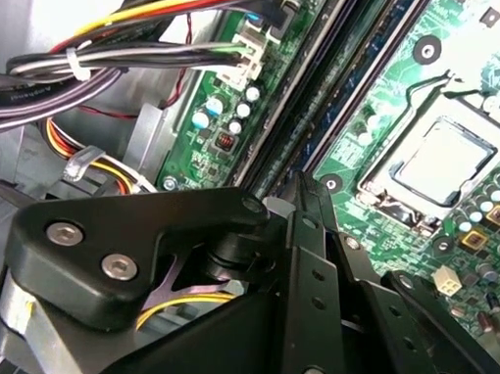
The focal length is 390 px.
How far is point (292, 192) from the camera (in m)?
0.158
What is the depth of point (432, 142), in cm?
18.2
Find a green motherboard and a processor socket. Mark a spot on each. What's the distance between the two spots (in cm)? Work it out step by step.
Green motherboard: pixel (457, 169), depth ≈ 18.8 cm
Processor socket: pixel (444, 146), depth ≈ 18.2 cm
Difference in the image plane ≈ 1.4 cm
Depth difference = 18.8 − 18.2 = 0.6 cm
Distance = √(difference in the image plane² + depth difference²) = √(1.4² + 0.6²) = 1.5 cm
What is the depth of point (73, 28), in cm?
18.7
